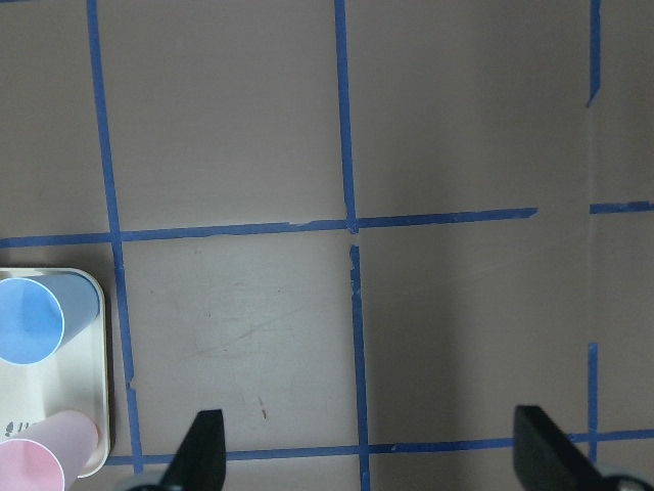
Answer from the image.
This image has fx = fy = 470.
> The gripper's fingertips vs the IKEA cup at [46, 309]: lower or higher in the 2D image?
lower
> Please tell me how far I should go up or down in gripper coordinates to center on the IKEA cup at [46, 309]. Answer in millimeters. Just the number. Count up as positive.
-38
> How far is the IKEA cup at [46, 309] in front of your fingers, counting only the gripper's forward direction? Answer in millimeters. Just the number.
311
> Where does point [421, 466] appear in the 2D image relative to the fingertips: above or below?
below
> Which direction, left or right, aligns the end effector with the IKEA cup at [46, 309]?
left
